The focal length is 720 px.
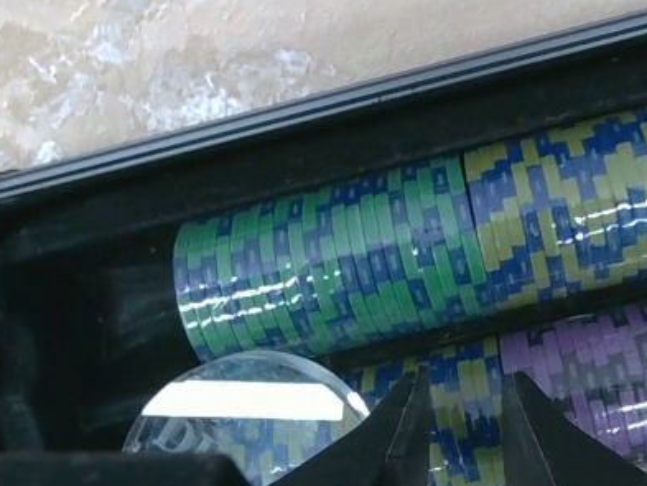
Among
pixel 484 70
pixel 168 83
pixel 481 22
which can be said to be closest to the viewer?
pixel 484 70

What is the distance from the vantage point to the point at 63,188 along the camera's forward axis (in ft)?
0.558

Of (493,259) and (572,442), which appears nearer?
(572,442)

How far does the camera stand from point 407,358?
6.89 inches

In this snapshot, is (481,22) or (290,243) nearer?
(290,243)

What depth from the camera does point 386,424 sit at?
10.5 centimetres

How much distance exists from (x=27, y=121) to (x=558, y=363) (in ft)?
0.538

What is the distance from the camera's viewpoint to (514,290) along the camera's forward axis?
15.4 cm

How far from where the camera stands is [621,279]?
0.499 ft

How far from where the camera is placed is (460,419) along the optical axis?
6.19 inches

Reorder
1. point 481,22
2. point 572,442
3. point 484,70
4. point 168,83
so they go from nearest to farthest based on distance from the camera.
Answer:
1. point 572,442
2. point 484,70
3. point 481,22
4. point 168,83

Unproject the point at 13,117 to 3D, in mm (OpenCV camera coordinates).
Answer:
(-86, -36, 225)

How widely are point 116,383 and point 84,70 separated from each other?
0.288ft

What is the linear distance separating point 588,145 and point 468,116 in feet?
0.092

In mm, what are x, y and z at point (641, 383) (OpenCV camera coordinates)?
(68, 31, 146)

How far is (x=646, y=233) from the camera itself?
0.142 m

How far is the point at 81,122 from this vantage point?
220 mm

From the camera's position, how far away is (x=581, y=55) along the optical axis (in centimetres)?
14.0

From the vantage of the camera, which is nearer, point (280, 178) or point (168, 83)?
point (280, 178)

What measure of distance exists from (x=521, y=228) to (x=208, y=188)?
0.240ft

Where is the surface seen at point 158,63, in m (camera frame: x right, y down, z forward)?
(-0.045, -0.051, 0.212)

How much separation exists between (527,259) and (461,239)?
0.58 inches

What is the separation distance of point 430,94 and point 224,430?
3.40 inches
